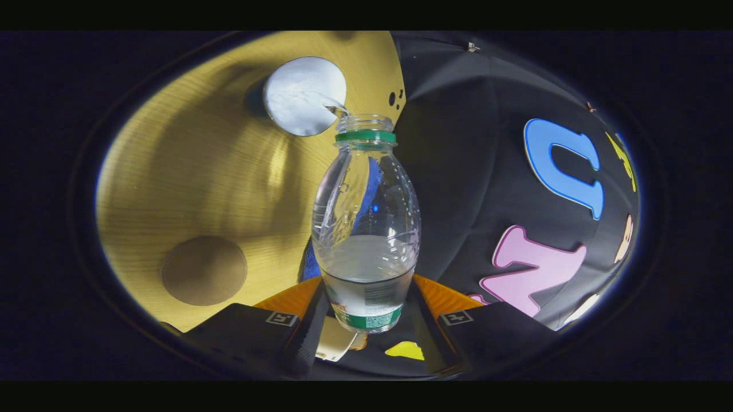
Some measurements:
<question>Which has more distance from the camera: pixel <512, 229> or pixel <327, 258>?</question>
<answer>Pixel <512, 229> is the farther one.</answer>
<question>Pixel <475, 315> or pixel <399, 281>, farther from camera?</question>
<answer>Pixel <399, 281> is further.</answer>
<question>Find the distance between pixel <491, 243> and the camera. No need to be exact.</question>
<answer>14 inches or so.</answer>
<question>Camera-to-pixel <457, 208> range? No need to be exact.</question>
<answer>It's about 16 inches away.</answer>
<question>Give the depth of pixel <380, 253> relative to the camera. No need to be exact.</question>
<answer>It's roughly 4 inches from the lens.</answer>
